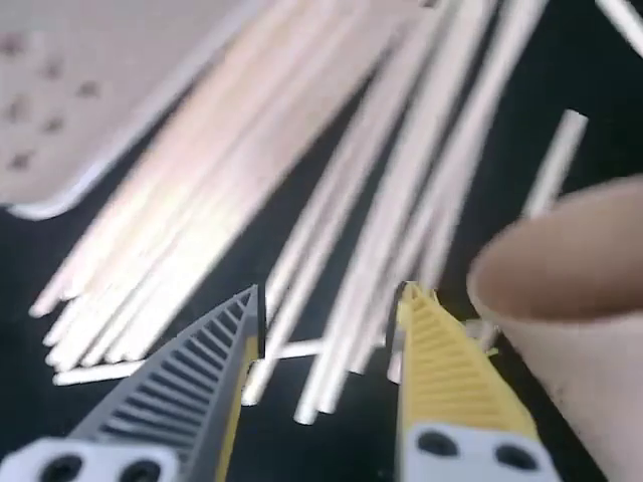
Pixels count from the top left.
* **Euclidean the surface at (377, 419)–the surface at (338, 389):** 0.8in.
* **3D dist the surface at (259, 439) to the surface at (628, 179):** 6.8in.
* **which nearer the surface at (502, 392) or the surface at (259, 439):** The surface at (502, 392).
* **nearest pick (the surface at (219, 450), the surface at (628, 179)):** The surface at (219, 450).
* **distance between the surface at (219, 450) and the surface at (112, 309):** 4.5in.
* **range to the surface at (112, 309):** 7.2in.
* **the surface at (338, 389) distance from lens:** 6.9in.
